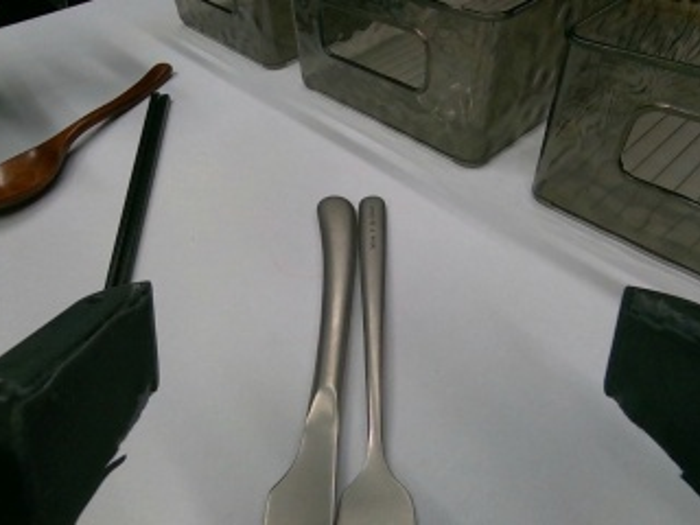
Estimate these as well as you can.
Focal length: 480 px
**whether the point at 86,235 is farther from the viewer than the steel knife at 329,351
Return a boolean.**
True

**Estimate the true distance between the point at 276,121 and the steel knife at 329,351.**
About 0.18 m.

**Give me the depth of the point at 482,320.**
About 0.19 m.

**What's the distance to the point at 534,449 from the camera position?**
About 0.15 m.

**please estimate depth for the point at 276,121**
About 0.30 m.

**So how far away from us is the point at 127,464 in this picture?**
About 0.16 m.

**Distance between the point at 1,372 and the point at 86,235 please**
About 0.21 m.

